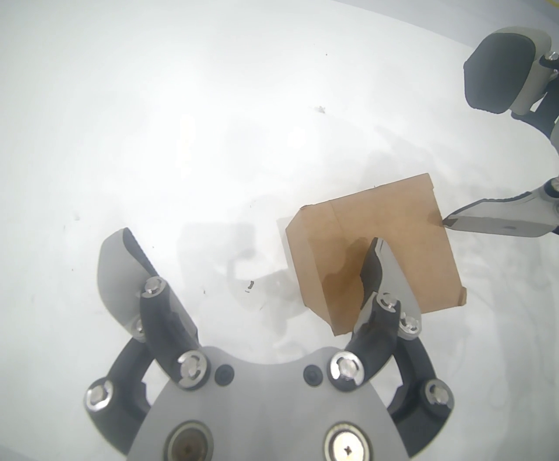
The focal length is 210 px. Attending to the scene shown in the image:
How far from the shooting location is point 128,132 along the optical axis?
8.28 inches

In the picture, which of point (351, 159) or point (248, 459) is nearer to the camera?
point (248, 459)

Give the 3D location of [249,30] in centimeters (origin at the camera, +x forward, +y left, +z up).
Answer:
(24.2, 2.8, 24.5)

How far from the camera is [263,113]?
0.226 m

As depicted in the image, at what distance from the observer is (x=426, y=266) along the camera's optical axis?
0.118m

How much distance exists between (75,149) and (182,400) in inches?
10.51

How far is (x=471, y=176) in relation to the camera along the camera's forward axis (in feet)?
0.776

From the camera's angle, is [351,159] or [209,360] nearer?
[209,360]

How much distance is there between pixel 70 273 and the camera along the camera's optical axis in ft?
0.605

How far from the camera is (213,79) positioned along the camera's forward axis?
0.228 meters

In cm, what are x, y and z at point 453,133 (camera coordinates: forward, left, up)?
(24.4, -22.5, 12.0)

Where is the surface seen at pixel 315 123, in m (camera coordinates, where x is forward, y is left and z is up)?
(0.230, -0.049, 0.119)

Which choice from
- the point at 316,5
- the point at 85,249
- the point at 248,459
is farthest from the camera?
the point at 316,5

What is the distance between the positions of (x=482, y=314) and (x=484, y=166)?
176mm

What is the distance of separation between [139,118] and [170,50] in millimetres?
95

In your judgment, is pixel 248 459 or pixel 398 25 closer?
pixel 248 459

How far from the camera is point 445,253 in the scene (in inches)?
4.62

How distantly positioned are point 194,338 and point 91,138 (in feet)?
0.809

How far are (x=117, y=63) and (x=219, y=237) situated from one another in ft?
0.772

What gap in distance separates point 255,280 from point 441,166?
24.9 cm

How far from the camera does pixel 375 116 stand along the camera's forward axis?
23.8cm

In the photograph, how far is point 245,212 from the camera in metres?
0.208

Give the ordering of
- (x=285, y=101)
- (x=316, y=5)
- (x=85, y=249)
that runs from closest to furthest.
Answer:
(x=85, y=249)
(x=285, y=101)
(x=316, y=5)
